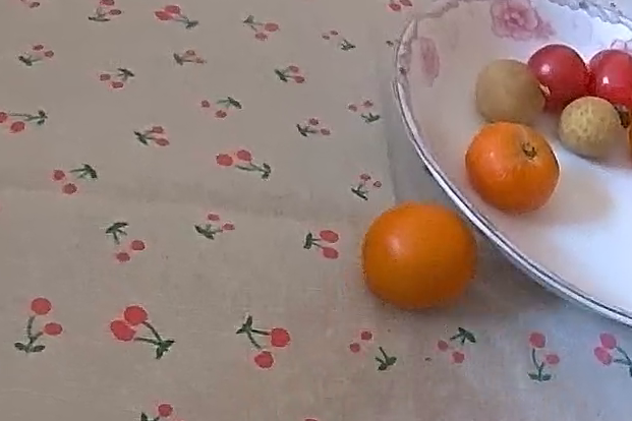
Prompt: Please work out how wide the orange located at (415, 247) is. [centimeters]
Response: Roughly 3.6 centimeters

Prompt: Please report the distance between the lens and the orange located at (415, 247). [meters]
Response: Roughly 0.230 meters

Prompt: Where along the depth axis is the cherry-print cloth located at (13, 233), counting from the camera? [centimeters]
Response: Roughly 22.4 centimeters

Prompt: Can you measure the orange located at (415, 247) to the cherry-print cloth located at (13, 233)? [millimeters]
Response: Roughly 125 millimeters

